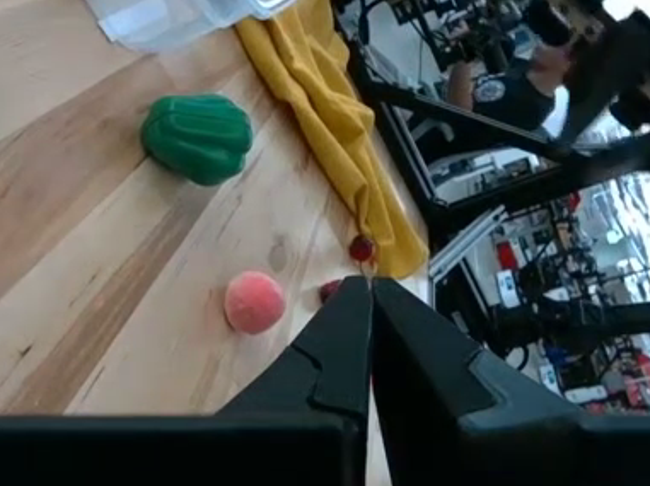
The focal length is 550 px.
Q1. How much reach is still needed along the approach axis to get level with the yellow cloth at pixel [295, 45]? Use a full sentence.
A1. The forward offset of the yellow cloth from the gripper's fingertips along the gripper's axis is 433 mm.

Q2. wrist view, fingers at the yellow cloth, up or down? Use a full sentence.
A2. In image space, the end effector points at the yellow cloth after moving up.

Q3. How far do the fingertips need to slide left or right to match up with the yellow cloth? Use a full sentence.
A3. The horizontal offset in the image from the tool tip to the yellow cloth is 42 mm to the left.

Q4. Which way to the red ball at pixel [253, 297] from the tool tip, left or right? Use a full sentence.
A4. To bring the tool in line with the red ball at pixel [253, 297], nudge it left.

Q5. What is the remaining forward travel for the fingers to reach the red ball at pixel [253, 297]? Use a full sentence.
A5. Along the tool axis, the red ball at pixel [253, 297] sits beyond the tool tip by 171 mm.

